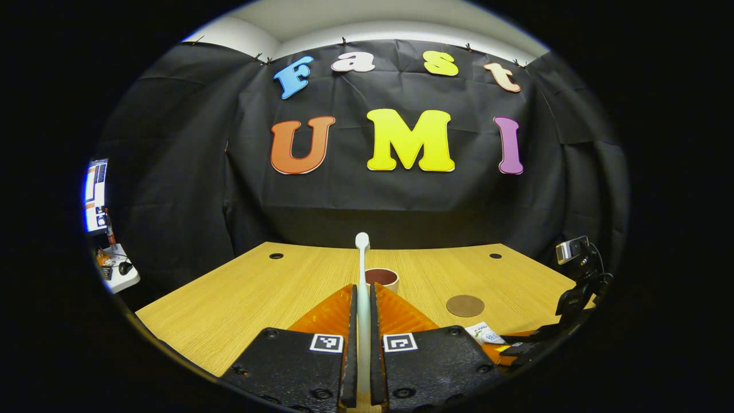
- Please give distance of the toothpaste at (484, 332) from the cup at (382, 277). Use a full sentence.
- Going straight from the toothpaste at (484, 332) to the cup at (382, 277) covers 10.3 inches.
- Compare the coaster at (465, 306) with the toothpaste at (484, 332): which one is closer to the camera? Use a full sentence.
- Out of the coaster at (465, 306) and the toothpaste at (484, 332), closest to the camera is the toothpaste.
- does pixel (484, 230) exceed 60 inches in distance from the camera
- no
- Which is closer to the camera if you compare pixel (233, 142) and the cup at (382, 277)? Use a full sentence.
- Pixel (233, 142) and the cup at (382, 277) differ in depth, and the closer of them is the cup at (382, 277).
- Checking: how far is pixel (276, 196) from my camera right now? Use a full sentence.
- Seen from the camera, pixel (276, 196) lies at a depth of 28.3 inches.
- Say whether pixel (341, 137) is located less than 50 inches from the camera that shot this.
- yes
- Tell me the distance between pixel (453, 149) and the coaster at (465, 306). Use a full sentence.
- In the real scene, pixel (453, 149) and the coaster at (465, 306) are separated by 25.7 inches, point to point.
